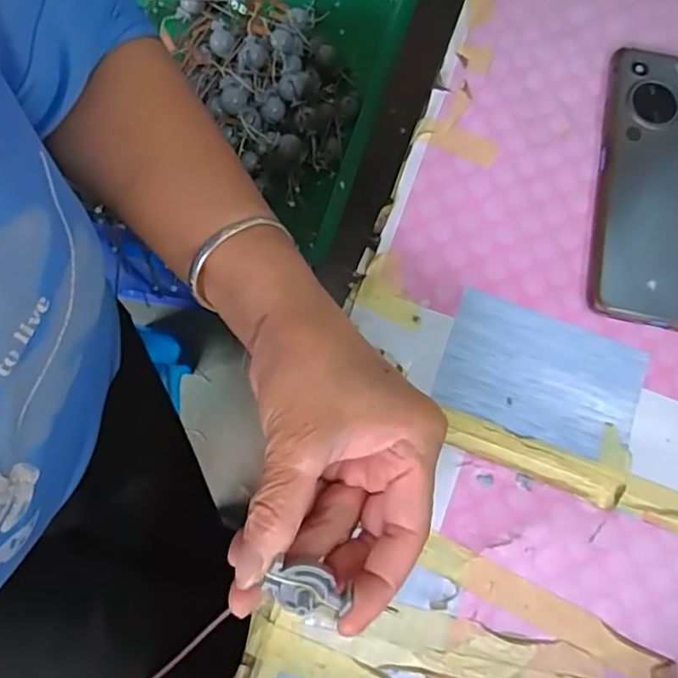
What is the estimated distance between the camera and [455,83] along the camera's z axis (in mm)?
356

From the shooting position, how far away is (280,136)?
0.561 m

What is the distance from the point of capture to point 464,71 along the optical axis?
356 millimetres

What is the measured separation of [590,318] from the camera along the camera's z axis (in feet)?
1.103

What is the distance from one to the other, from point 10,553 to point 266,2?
0.526 m

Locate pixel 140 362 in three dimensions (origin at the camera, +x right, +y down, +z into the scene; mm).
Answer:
(-171, 19, 523)

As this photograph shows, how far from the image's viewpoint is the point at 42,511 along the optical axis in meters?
0.352

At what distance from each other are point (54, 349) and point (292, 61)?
0.414 m

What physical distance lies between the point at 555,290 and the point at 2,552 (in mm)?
333

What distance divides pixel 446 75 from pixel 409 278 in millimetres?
131

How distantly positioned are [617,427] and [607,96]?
19.5cm

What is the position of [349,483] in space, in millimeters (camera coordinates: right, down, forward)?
(5, 65, 284)

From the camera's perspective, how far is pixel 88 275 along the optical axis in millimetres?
299

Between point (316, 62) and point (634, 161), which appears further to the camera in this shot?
point (316, 62)

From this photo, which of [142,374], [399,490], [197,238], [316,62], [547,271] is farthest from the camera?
[316,62]

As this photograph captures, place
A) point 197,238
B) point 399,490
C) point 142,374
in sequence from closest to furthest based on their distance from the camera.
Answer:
point 399,490
point 197,238
point 142,374

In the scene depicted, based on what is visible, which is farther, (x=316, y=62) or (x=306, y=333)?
(x=316, y=62)

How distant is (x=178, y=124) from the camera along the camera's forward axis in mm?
321

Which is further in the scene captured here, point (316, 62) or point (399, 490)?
point (316, 62)

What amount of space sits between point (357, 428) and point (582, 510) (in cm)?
14.0

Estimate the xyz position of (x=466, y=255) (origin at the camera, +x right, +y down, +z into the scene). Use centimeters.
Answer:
(7.3, -4.8, 34.2)

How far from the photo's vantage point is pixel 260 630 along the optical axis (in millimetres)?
313

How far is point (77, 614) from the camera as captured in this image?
1.355ft
